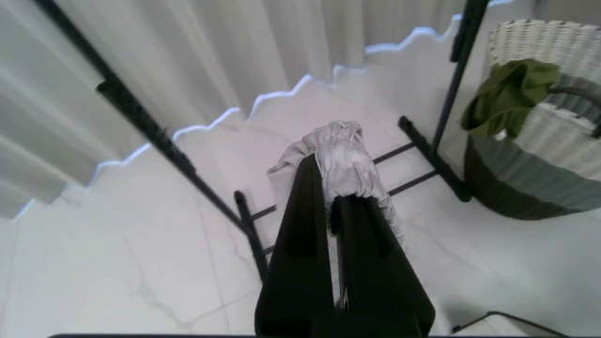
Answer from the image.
Input: Report the depth value at the spot at pixel (66, 189). (in cm)
Output: 135.1
Input: How much distance separates the camera from the spot at pixel (511, 71) (cm)?
Output: 60.5
Input: Estimate the distance between the camera and the spot at pixel (205, 57). (in cm)
Output: 115.6
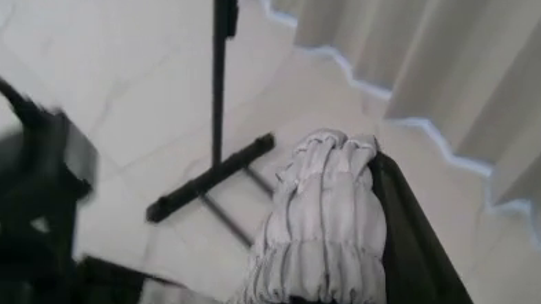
Input: Report the depth value at the spot at pixel (182, 235). (in cm)
Output: 107.0
Input: How much distance separates the camera from the spot at pixel (516, 260) (cm)?
Output: 111.5
Input: Estimate the distance between the camera and the spot at pixel (515, 163). (in cm)
Output: 113.7
